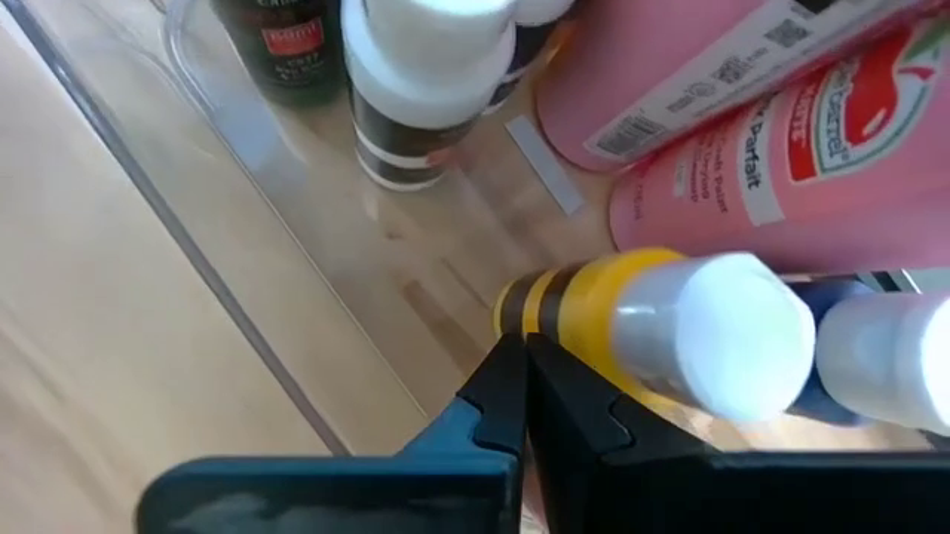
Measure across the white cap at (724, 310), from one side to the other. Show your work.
Real size ≈ 2.7 cm
Opposite edges: (687, 400), (748, 254)
Apparent size = √((748 − 687)² + (400 − 254)²) = 158 px
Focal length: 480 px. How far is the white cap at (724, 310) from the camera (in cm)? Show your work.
Depth = focal length × real size / apparent size = 480 × 2.7 / 158 = 8.2 cm
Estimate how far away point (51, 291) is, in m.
0.141
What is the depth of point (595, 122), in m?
0.146
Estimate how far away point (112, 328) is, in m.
0.144
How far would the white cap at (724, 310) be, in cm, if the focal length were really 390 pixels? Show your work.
Depth = focal length × real size / apparent size = 390 × 2.7 / 158 = 6.7 cm
